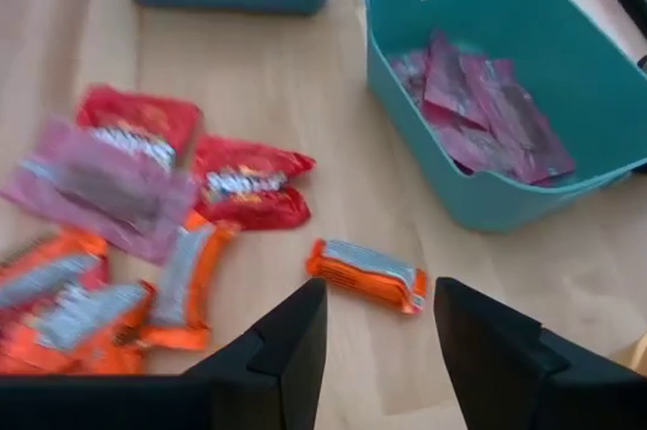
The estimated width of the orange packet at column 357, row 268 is 3 cm.
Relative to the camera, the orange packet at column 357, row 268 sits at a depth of 24 cm.
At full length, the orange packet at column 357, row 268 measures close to 7 cm.
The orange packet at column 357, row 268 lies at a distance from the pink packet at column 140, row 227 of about 14 cm.
